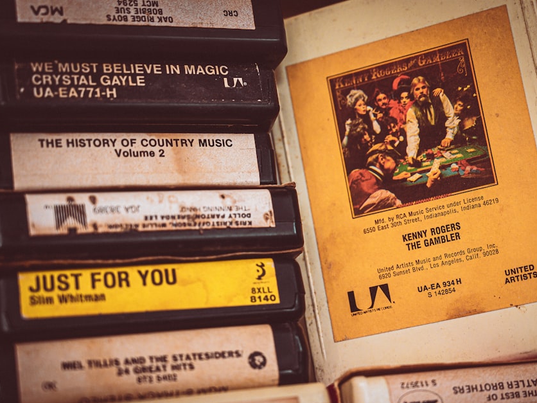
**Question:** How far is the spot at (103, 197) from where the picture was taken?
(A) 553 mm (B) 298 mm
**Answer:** B

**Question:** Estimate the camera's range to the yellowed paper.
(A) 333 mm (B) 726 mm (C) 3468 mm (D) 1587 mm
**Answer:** A

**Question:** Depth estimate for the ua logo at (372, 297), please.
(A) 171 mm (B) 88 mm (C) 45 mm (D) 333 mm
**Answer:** D

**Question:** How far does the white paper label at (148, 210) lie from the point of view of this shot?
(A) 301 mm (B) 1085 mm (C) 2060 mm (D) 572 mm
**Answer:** A

